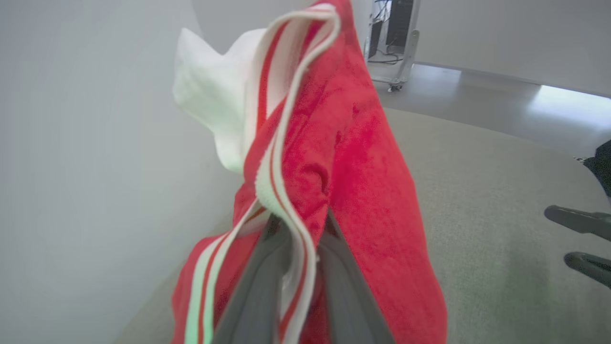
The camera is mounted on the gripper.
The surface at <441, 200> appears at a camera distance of 348mm.
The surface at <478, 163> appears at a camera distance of 407mm.
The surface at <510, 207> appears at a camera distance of 342mm.
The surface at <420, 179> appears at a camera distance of 383mm.
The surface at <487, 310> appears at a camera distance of 241mm.
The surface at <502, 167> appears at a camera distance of 398mm.
